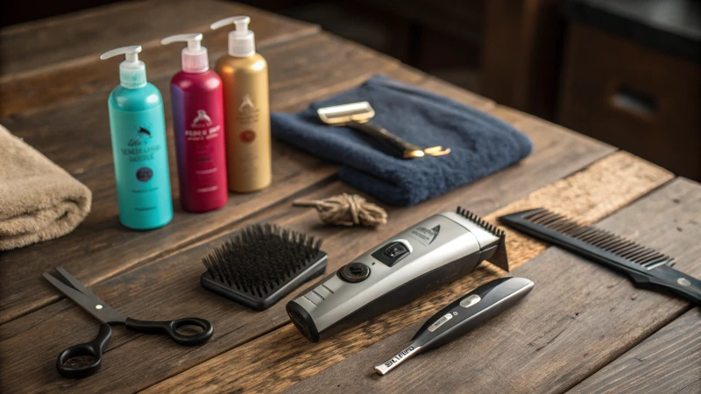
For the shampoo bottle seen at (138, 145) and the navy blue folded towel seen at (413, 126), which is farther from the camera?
The navy blue folded towel, I'd say.
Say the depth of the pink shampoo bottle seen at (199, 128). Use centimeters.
Looks like 104.9 cm.
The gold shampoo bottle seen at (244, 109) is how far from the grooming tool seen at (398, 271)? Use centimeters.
Approximately 24.4 cm.
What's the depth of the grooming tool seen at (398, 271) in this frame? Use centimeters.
95.5 cm.
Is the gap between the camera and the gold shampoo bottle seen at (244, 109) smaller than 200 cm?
Yes
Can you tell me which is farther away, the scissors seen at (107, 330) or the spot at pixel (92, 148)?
My answer is the spot at pixel (92, 148).
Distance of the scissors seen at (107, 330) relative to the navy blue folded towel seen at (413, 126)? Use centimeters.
My estimate is 44.6 cm.
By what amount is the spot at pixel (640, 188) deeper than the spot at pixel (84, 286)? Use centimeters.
Around 16.0 cm, I think.
